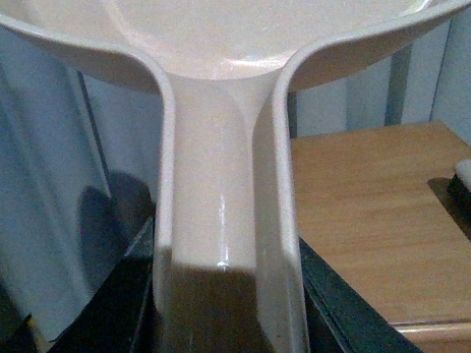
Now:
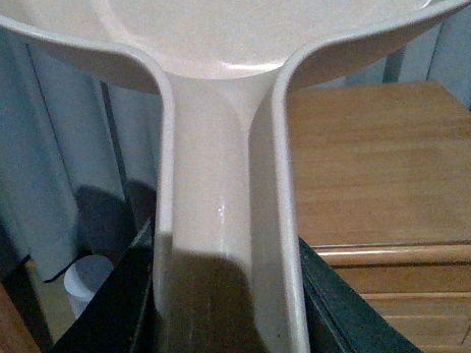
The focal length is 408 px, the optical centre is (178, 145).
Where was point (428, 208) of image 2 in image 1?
[447, 275]
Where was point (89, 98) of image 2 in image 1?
[84, 157]
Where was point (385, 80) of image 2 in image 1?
[387, 123]
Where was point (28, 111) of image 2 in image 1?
[23, 172]
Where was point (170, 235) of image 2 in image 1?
moved
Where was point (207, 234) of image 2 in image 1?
moved
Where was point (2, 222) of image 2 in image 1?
[2, 283]
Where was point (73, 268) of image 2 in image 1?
hidden
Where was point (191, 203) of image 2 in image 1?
moved
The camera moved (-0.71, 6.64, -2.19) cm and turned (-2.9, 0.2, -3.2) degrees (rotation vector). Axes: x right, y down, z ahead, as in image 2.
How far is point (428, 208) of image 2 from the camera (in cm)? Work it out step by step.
Same point in image 1: (447, 275)
Lens distortion: small
Without the rotation = (447, 275) rotated by (2.9, -0.2, 3.2) degrees = (434, 267)
Disparity in y = 267 - 208 = 59 px
Pixels from centre = 267 - 145 = 122 px
Depth = (focal length × move down - pixels from centre × move ahead) / disparity = (408 × 6.64 - 122 × (-2.19)) / 59 = (2709.12 - (-267.18)) / 59 = 2976.3 / 59 = 50.4 cm
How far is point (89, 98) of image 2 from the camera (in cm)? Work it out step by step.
Same point in image 1: (84, 157)
Lens distortion: small
Without the rotation = (84, 157) rotated by (2.9, -0.2, 3.2) degrees = (83, 131)
Disparity in y = 131 - 98 = 33 px
Pixels from centre = 131 - 145 = -14 px
Depth = (focal length × move down - pixels from centre × move ahead) / disparity = (408 × 6.64 - (-14) × (-2.19)) / 33 = (2709.12 - 30.66) / 33 = 2678.46 / 33 = 81.2 cm
